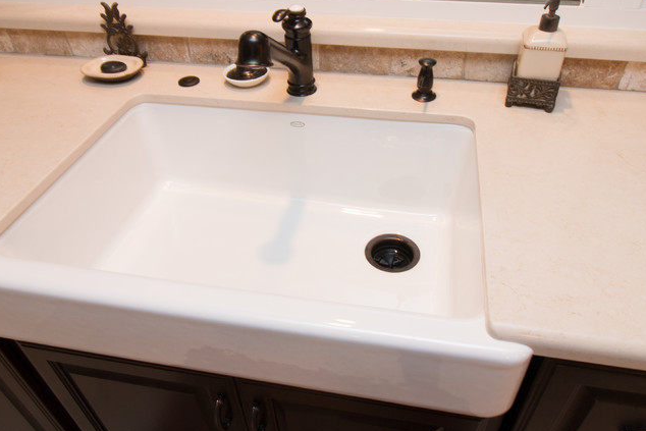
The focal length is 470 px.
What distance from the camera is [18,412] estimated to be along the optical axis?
0.99 meters

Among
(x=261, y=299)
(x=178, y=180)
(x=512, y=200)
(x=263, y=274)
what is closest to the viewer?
(x=261, y=299)

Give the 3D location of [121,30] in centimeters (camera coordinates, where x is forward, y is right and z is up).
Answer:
(107, -46, 42)

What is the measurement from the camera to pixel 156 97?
101cm

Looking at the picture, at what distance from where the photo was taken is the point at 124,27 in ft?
3.51

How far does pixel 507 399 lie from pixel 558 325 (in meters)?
0.13

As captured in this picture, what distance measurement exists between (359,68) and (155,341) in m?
0.72

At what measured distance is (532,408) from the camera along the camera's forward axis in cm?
63

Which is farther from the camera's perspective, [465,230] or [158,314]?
[465,230]

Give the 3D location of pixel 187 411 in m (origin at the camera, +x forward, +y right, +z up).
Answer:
(0.84, -0.24, -0.34)

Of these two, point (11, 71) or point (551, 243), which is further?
point (11, 71)

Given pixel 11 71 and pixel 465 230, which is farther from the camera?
pixel 11 71

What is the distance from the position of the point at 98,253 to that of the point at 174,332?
1.21 feet

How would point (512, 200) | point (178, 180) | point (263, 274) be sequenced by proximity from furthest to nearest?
point (178, 180) > point (263, 274) > point (512, 200)

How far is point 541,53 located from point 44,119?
3.15 feet

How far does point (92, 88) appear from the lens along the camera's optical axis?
1.03 meters

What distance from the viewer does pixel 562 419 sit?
643mm

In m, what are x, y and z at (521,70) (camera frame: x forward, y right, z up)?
(0.88, 0.38, 0.27)

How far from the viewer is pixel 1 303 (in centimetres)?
66

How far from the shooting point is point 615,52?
899 millimetres

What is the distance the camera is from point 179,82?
3.41 ft

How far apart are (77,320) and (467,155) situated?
2.31 ft

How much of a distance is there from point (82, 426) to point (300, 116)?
779mm
